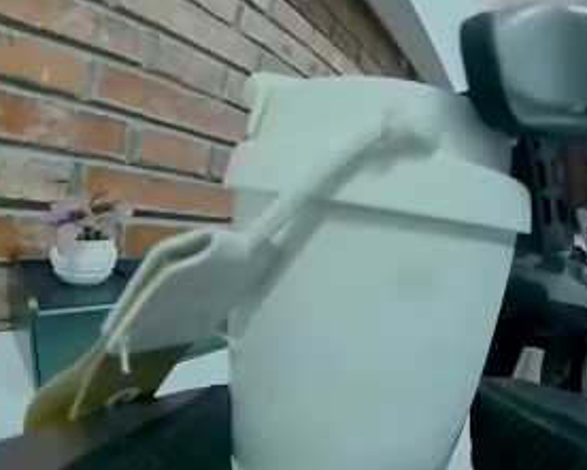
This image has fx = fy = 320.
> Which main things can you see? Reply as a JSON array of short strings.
["white lidded cup", "strap", "brick wall", "potted plant", "dark green cabinet"]
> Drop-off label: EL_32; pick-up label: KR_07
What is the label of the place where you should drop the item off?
EL_32
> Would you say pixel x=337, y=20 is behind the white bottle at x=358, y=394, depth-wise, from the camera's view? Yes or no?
yes
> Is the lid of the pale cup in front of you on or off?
On
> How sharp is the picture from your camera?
Soft and slightly blurry
